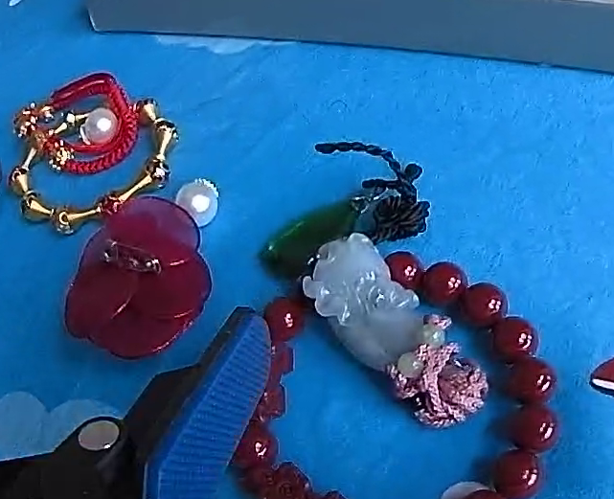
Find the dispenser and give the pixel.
not visible
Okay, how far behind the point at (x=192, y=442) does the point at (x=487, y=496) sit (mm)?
25 millimetres
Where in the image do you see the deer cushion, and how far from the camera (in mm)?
no deer cushion visible
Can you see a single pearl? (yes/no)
yes
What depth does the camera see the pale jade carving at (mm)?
138 millimetres
